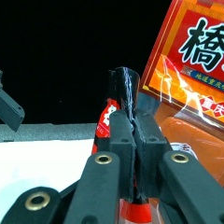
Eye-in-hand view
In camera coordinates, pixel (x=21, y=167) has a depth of 30 cm.
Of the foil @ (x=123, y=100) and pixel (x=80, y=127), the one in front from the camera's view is the foil @ (x=123, y=100).
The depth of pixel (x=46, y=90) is 112 cm.
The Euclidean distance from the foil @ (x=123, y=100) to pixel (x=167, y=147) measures 5 cm.
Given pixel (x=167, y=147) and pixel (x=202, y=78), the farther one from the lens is pixel (x=202, y=78).
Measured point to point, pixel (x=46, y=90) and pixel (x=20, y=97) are 15 cm apart.
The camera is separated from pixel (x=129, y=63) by 113 cm.
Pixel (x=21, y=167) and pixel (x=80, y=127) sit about 101 cm from each other.
